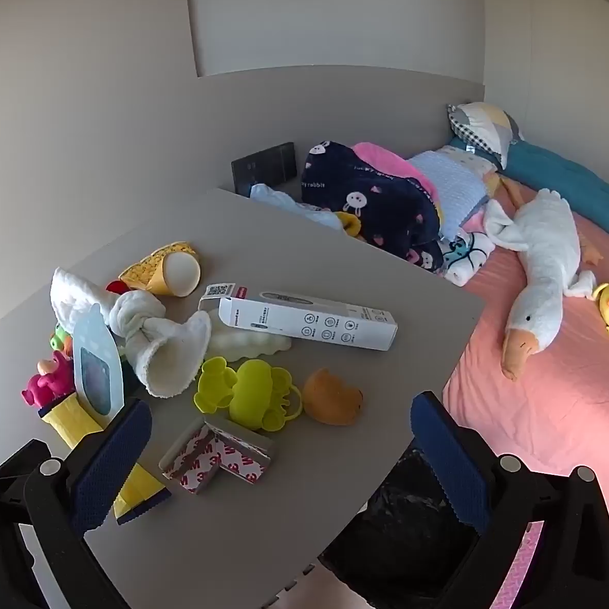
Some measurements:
If someone at the camera is told to take the leftmost of the two, which do they pick, the plush goose at (541, 232) or the brown plush at (333, 403)? The brown plush
If a tracker's offset is estimated x minus true x (rightward positive), and it put the estimate on the brown plush at (333, 403) when the truth was the plush goose at (541, 232), is the offset positive or negative? Negative
Would it be a mistake to say the plush goose at (541, 232) is farther from the camera than the brown plush at (333, 403)? No
Starting at the camera, which would the arm touch after the shorter straight move, the brown plush at (333, 403) or the plush goose at (541, 232)? The brown plush
